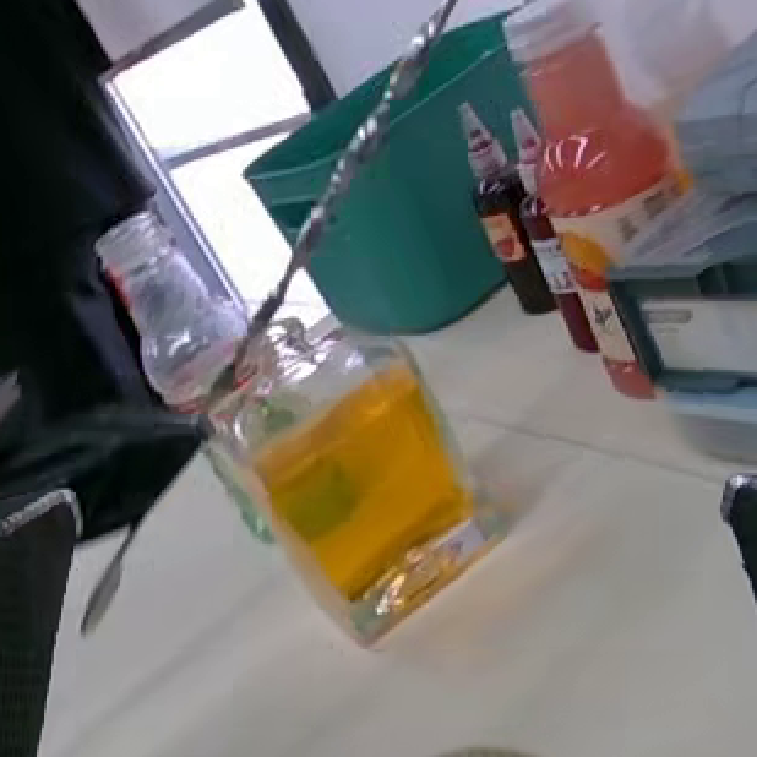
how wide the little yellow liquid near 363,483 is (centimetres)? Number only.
7.6
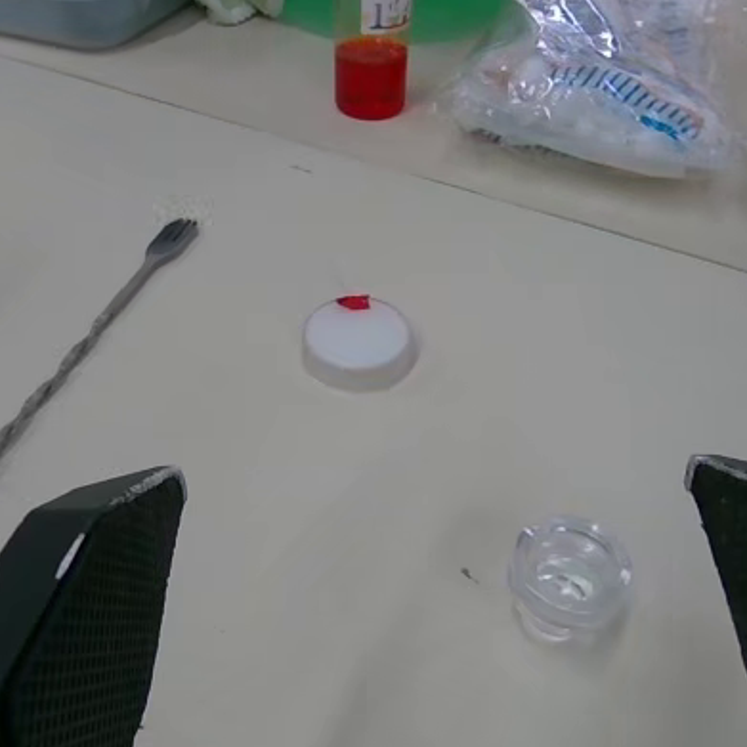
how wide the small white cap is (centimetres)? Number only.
3.8
